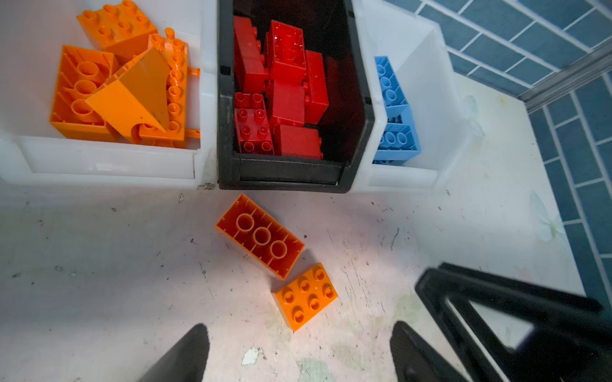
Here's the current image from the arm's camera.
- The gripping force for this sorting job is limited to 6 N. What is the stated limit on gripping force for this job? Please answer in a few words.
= 6 N
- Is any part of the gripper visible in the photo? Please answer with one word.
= Yes
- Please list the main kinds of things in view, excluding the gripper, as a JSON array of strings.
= ["orange toy bricks", "red toy bricks", "blue toy bricks", "white bins", "black bin", "pale work surface", "blue tiled surface"]
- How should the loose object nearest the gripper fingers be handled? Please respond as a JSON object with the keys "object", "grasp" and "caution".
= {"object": "orange toy brick with its studs facing up", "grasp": "close the fingers on two opposite flat sides", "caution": "avoid bumping the other loose brick beside it"}
